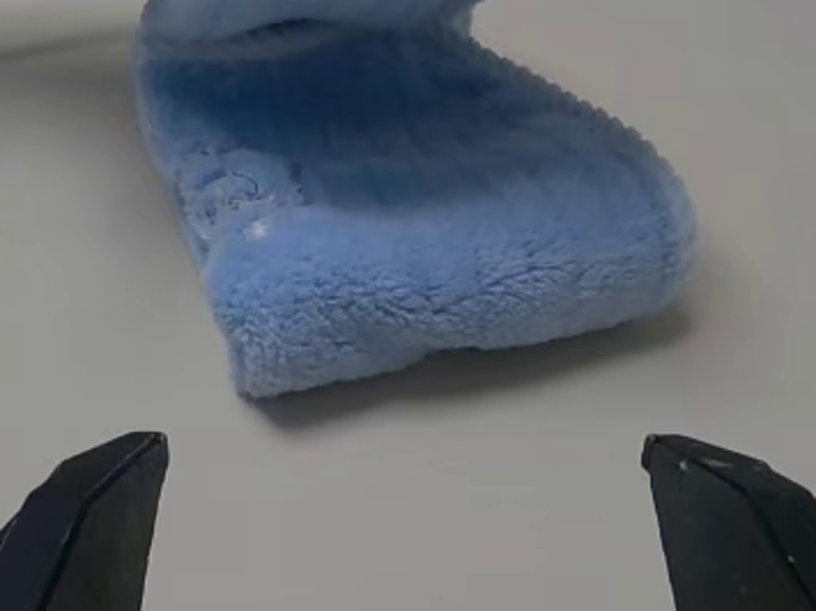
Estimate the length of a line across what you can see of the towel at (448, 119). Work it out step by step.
Physical size ≈ 12.6 cm
Endpoints: (143, 119), (617, 119)
Size in the image = 617 - 143 = 474 px
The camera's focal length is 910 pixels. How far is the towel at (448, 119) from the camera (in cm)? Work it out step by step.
Depth = focal length · physical size / size in the image = 910 · 12.6 / 474 = 24.2 cm
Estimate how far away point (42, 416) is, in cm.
20.6
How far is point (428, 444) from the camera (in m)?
0.20
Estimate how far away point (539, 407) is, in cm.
21.2
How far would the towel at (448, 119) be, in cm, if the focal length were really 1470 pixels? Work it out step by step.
Depth = focal length · physical size / size in the image = 1470 · 12.6 / 474 = 39.1 cm
